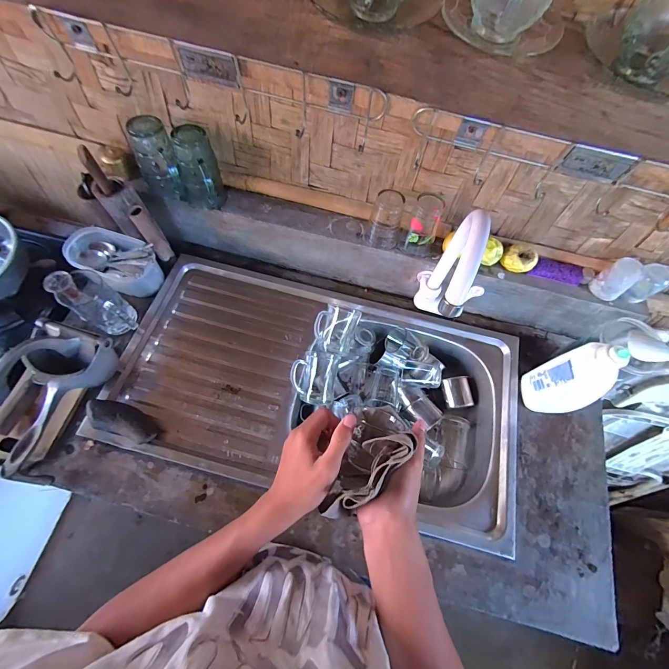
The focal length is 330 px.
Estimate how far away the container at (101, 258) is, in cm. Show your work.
Edges: (70, 234), (161, 286)
Real size ≈ 21.1 cm
Size in pixels = √((161 - 70)² + (286 - 234)²) = 105 px
Depth = focal length · real size / size in pixels = 330 · 21.1 / 105 = 66.3 cm
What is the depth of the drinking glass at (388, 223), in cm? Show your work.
Edges: (392, 189), (378, 248)
Real size ≈ 11.3 cm
Size in pixels = √((392 - 378)² + (248 - 189)²) = 61 px
Depth = focal length · real size / size in pixels = 330 · 11.3 / 61 = 61.1 cm
